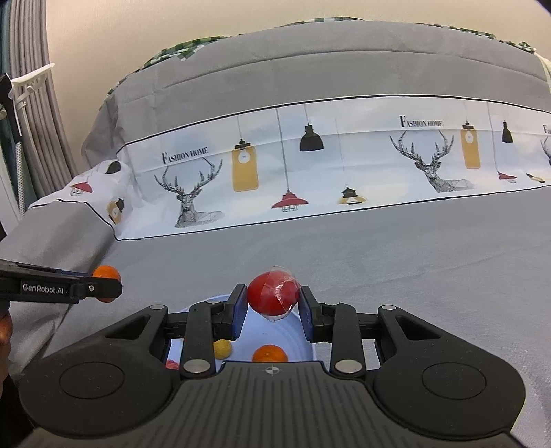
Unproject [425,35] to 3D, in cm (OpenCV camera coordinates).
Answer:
(42.0, -53.9, 45.9)

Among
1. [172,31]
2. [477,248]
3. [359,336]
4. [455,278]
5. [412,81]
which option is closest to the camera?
[359,336]

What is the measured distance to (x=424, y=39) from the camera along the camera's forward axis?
0.463m

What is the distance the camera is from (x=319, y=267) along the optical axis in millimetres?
385

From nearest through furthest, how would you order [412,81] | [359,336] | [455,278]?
[359,336] → [455,278] → [412,81]

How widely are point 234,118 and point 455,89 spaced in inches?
24.13

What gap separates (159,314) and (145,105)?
2.300 ft

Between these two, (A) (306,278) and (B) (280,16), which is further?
(B) (280,16)

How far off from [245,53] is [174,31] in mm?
367

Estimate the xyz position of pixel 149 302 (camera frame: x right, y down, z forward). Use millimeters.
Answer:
(-202, 116, 377)

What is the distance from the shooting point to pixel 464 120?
51.3cm

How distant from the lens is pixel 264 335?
0.964ft

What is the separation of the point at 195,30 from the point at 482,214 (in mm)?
963

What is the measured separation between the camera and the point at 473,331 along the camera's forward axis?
0.715 feet

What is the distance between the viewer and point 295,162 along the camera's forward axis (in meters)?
0.602

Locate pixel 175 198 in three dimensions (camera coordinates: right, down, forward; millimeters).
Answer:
(-261, -87, 652)

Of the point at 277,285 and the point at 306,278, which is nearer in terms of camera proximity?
the point at 277,285

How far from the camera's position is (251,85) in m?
0.565

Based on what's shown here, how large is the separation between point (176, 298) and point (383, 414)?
39.0 cm

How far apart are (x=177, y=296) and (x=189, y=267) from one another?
0.240 ft

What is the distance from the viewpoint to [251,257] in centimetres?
43.9

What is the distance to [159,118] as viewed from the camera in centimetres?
59.8

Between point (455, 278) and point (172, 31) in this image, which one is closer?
point (455, 278)
